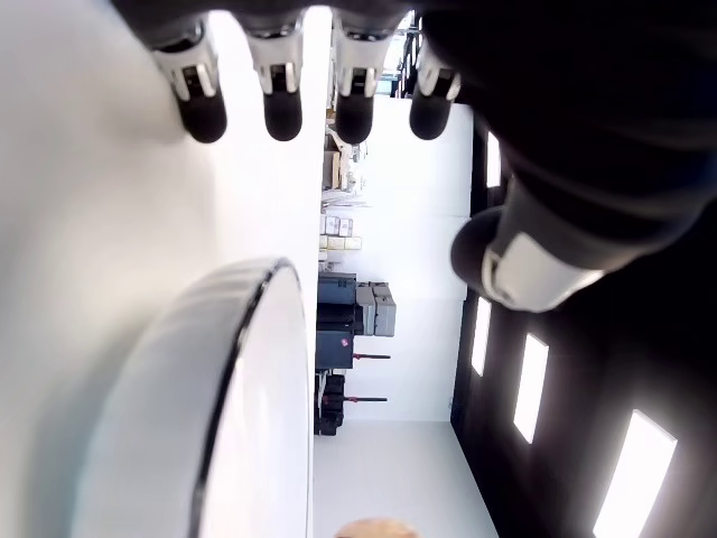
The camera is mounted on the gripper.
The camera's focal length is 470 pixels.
Q: Determine whether pixel (551, 388) is located at a distance greater than 1.4 metres from the camera. Write 1 for yes and 0 for no.
A: 1
Q: Please report the distance between the lens and pixel (348, 490).
A: 2.88 metres
Q: Depth to pixel (623, 402), please.
A: 1.99 metres
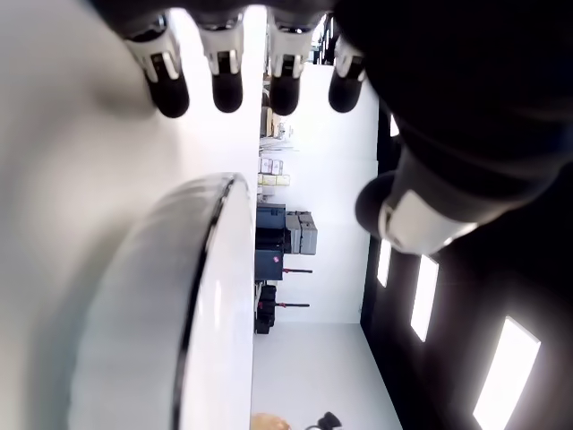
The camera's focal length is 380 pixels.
Q: Determine whether pixel (441, 305) is located at a distance greater than 1 metre from the camera. Write 1 for yes and 0 for no.
A: 1
Q: Please report the distance between the lens and pixel (468, 297).
A: 2.33 metres
Q: Depth to pixel (111, 211), please.
A: 0.09 metres
